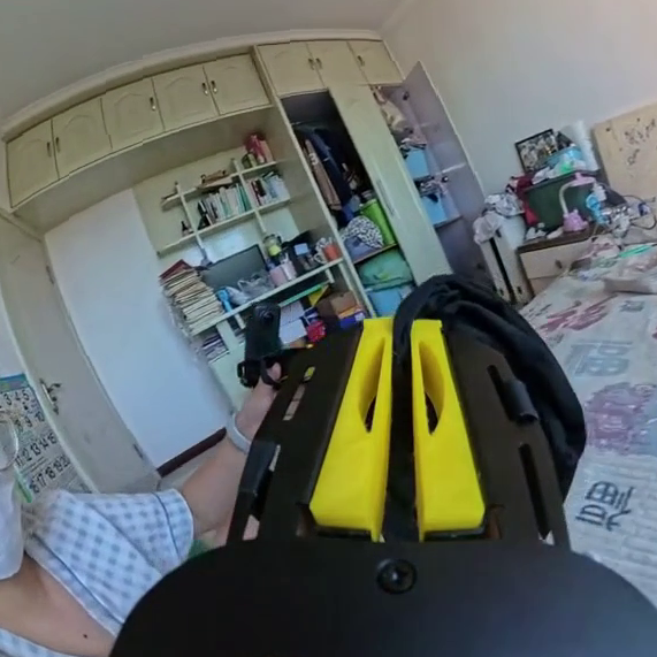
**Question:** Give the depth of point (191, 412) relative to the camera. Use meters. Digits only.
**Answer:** 2.54

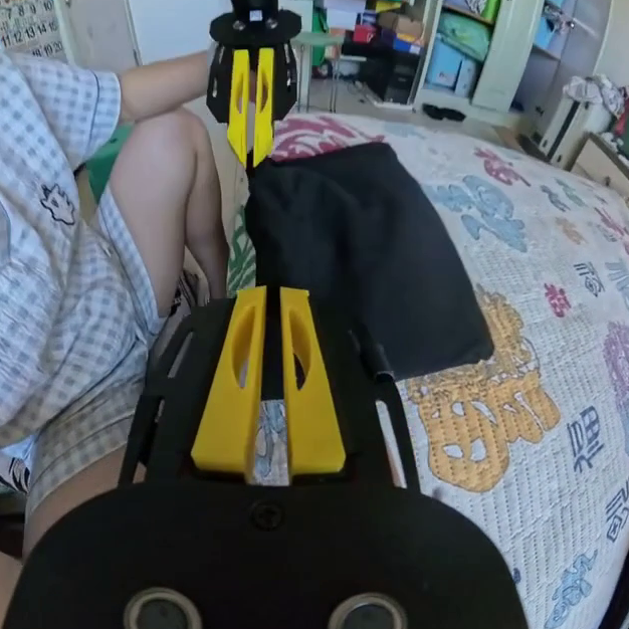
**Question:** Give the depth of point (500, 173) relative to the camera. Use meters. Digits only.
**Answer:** 0.42

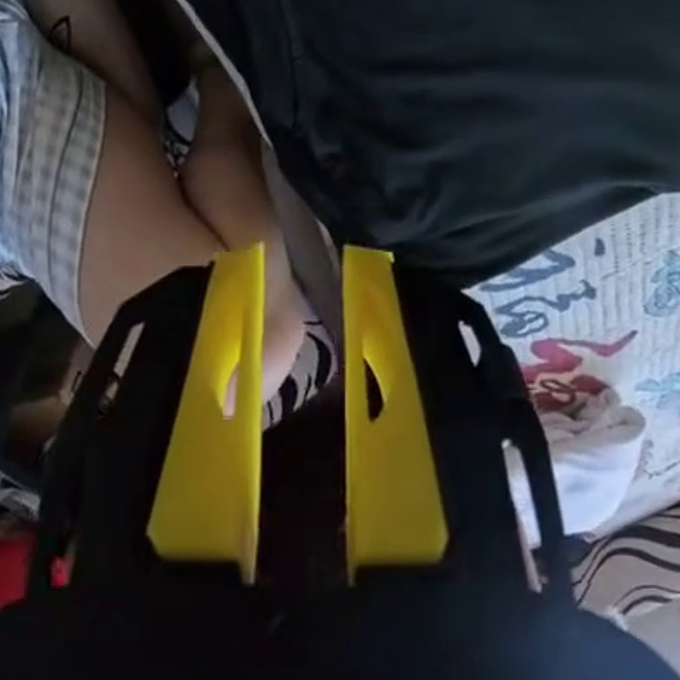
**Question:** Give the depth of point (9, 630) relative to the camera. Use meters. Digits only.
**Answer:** 0.05

